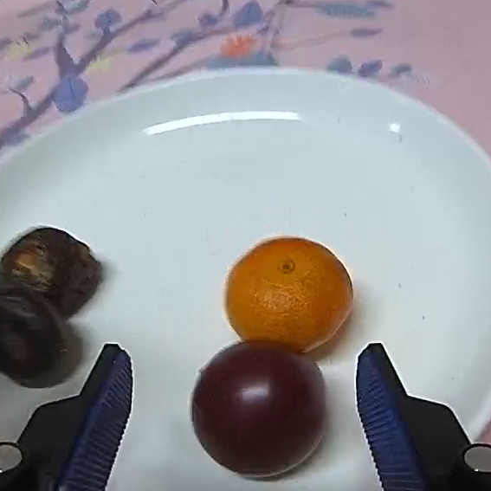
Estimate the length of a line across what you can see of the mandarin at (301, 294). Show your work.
Real span: about 4.3 cm
Opposite edges: (226, 279), (353, 306)
Span in the image = sqrt((353 - 226)^2 + (306 - 279)^2) = 130 px
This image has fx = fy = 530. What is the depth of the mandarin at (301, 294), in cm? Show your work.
Distance = focal length * real span / span in the image = 530 * 4.3 / 130 = 17.5 cm
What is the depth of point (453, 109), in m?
0.283
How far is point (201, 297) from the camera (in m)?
0.214
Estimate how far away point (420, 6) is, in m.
0.390
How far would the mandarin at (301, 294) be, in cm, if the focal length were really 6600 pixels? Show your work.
Distance = focal length * real span / span in the image = 6600 * 4.3 / 130 = 218.3 cm
